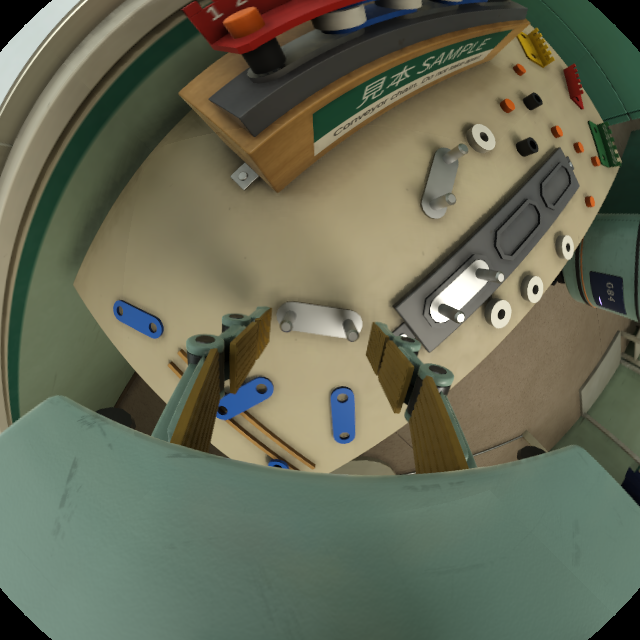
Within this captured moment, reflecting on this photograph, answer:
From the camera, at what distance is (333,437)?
12.01 inches

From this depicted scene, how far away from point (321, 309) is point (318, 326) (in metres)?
0.018

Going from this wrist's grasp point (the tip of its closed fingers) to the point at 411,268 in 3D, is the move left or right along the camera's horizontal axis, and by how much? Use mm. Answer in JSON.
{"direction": "right", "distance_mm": 96}

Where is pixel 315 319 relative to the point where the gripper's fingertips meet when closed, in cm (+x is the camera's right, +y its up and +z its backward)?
(-0.5, 1.7, -5.9)

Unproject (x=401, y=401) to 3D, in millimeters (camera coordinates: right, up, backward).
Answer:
(47, -47, -136)

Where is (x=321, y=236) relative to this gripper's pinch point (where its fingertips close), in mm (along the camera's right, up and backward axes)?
(1, 99, -42)

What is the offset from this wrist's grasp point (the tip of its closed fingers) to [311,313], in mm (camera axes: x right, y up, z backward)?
(-9, 23, -57)

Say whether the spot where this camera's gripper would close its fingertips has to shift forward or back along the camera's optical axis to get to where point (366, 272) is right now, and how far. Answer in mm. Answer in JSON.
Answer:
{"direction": "forward", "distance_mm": 51}

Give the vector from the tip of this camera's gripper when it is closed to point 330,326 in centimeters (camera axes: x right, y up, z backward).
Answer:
(1.1, 1.0, -6.1)

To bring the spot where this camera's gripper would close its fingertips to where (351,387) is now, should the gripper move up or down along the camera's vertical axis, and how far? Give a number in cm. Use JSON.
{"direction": "down", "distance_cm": 6.2}

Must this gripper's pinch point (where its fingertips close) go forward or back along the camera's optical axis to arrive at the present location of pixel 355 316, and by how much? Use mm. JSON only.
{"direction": "forward", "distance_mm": 58}

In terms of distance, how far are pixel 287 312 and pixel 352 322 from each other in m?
0.065

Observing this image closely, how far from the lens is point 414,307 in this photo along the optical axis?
0.248 metres

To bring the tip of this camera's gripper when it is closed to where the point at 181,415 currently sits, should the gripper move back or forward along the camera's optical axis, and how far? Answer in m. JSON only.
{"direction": "back", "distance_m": 0.134}

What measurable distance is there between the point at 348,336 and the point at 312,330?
0.051m

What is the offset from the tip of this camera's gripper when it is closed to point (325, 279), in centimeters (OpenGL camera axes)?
(0.5, 5.7, -5.3)

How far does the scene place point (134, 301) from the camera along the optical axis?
257mm

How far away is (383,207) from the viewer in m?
0.233

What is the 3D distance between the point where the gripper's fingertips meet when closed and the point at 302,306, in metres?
0.065

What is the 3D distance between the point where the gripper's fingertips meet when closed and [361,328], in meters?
0.076
